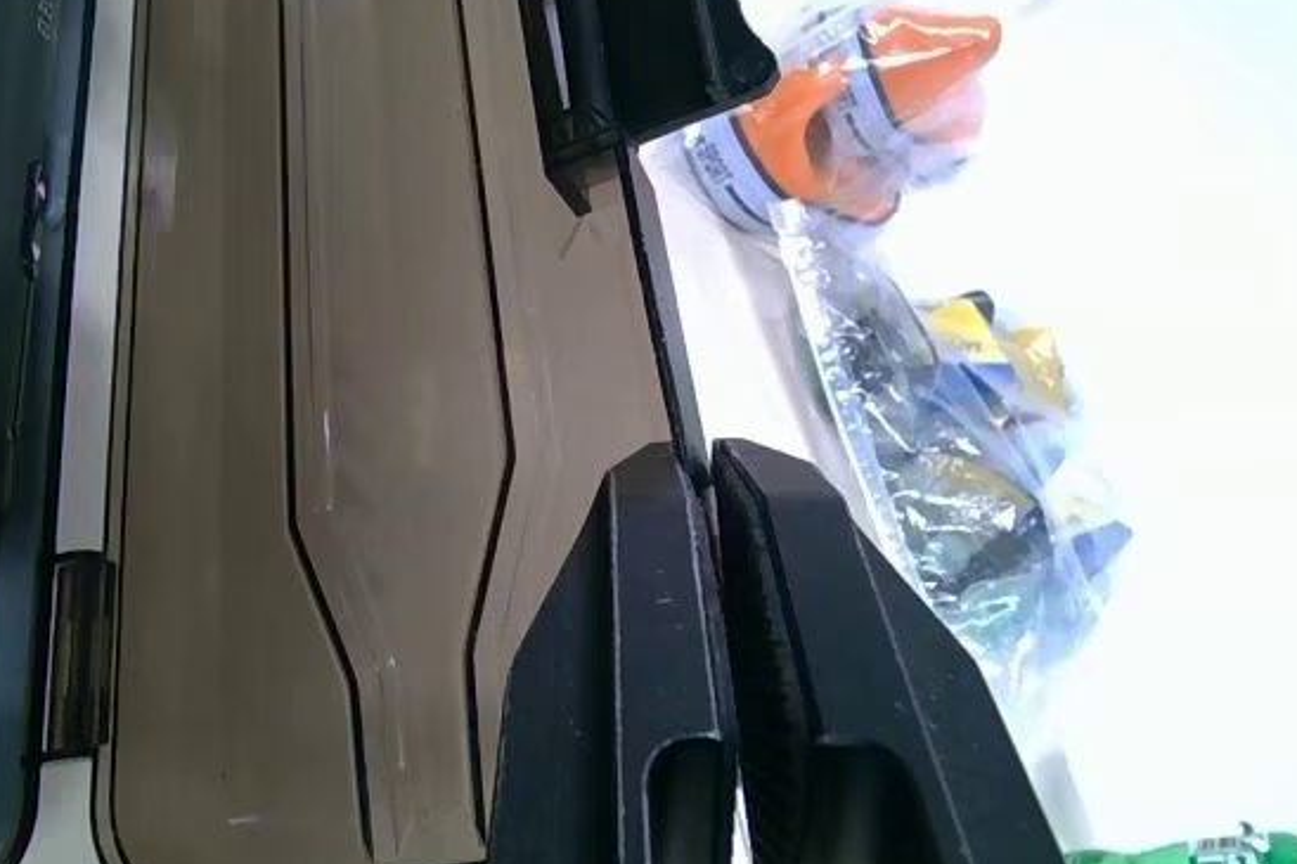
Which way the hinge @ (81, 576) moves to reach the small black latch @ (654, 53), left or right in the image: right.
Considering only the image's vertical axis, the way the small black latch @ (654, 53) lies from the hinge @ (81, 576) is up.
